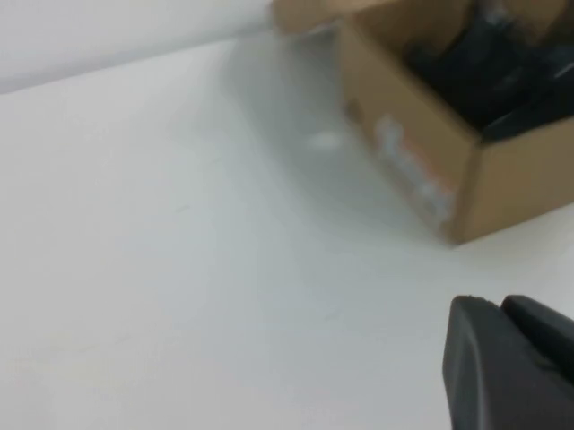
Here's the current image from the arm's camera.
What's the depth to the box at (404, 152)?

approx. 0.491 meters

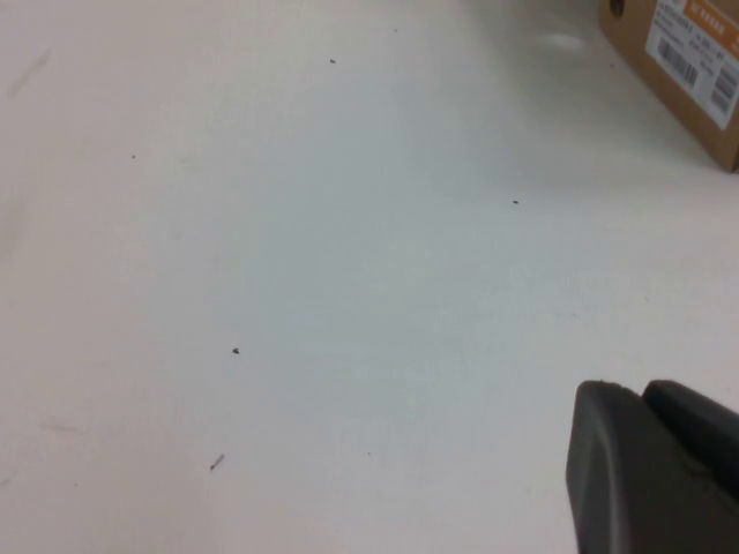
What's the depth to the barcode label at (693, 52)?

approx. 0.420 meters

